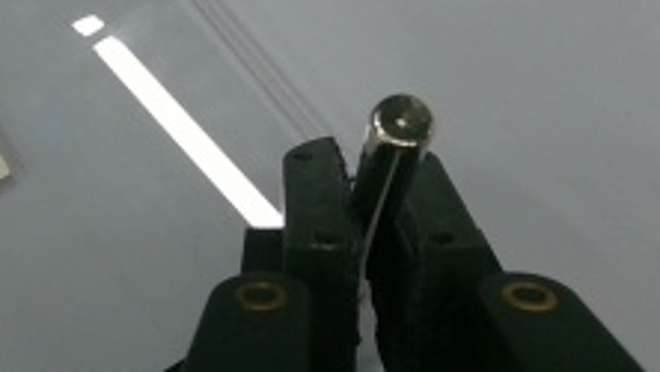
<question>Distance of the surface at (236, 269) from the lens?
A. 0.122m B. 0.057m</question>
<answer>A</answer>
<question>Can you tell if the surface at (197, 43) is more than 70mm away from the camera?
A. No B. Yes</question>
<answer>B</answer>
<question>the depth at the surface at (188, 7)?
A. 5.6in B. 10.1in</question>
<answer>A</answer>
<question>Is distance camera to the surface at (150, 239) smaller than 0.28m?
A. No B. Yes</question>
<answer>B</answer>
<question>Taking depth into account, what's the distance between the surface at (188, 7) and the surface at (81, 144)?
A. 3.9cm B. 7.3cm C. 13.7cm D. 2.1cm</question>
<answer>A</answer>
